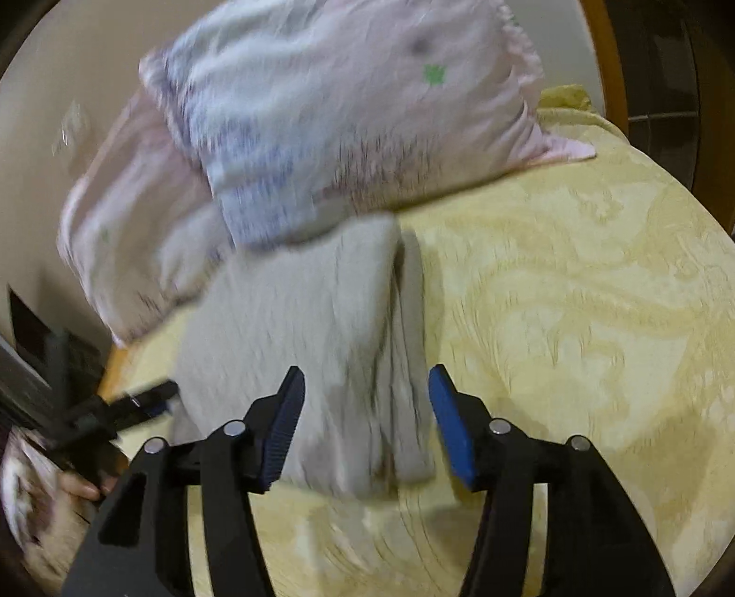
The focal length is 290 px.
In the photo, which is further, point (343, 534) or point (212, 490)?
point (343, 534)

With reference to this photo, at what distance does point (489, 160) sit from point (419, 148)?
0.248 ft

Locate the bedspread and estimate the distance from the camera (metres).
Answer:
(580, 324), 0.148 metres

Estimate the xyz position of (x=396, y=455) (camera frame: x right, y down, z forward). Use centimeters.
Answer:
(1.6, 8.7, 14.3)

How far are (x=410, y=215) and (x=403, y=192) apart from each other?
2.6cm

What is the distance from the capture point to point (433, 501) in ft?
0.422

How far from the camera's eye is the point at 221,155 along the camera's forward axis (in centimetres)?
27.1

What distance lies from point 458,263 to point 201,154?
0.325 meters

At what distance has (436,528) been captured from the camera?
11.7 cm

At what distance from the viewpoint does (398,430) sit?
0.150m

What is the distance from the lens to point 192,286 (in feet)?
1.302

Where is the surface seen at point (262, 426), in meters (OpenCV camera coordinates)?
(-0.032, 0.039, 0.078)

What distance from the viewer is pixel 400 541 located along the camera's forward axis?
0.393 feet

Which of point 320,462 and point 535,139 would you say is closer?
point 320,462

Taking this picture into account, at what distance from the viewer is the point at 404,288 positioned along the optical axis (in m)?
0.209

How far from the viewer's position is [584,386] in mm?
125

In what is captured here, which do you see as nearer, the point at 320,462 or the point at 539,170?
the point at 320,462

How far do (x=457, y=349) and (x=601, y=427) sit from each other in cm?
10.8
